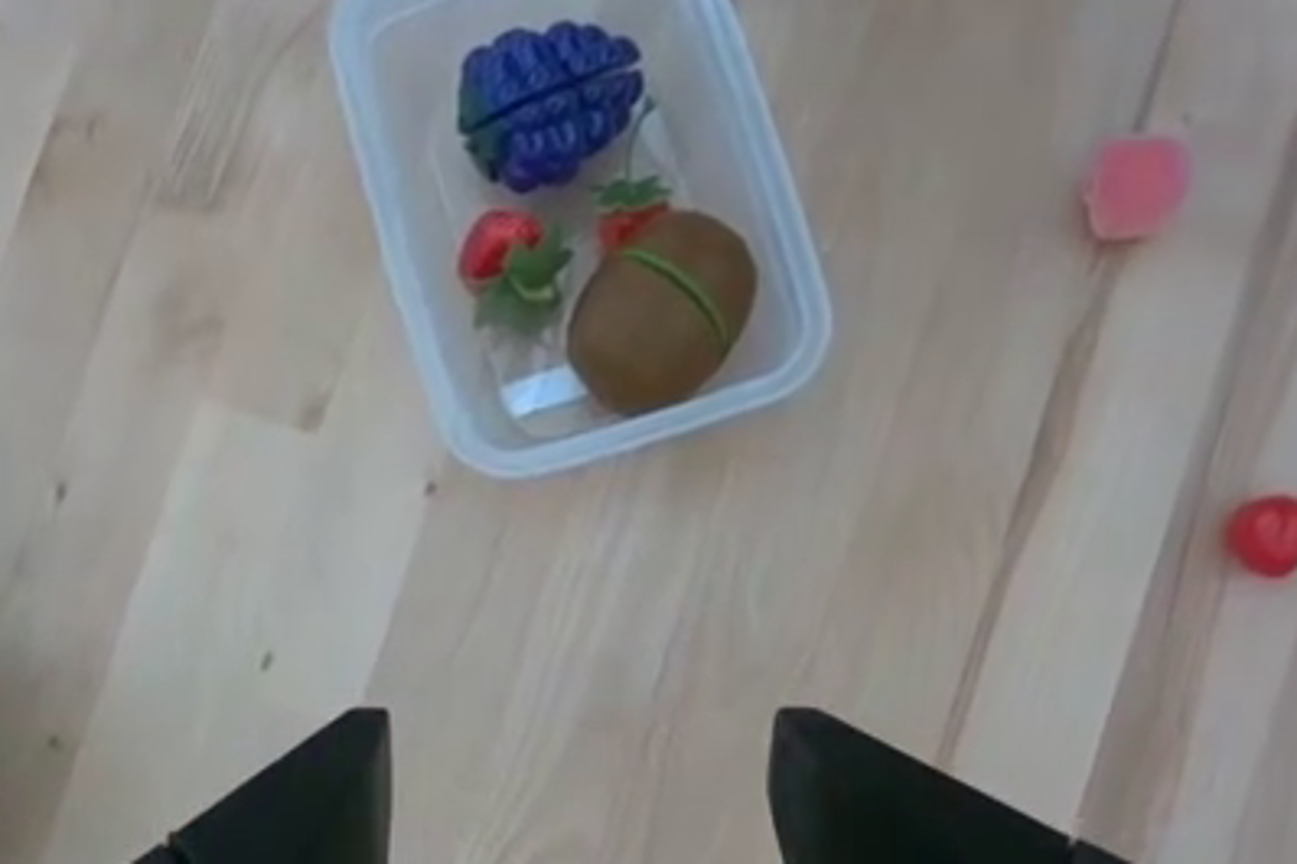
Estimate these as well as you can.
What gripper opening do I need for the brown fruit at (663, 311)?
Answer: 6.3 cm
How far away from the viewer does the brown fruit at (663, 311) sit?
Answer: 31.7 cm
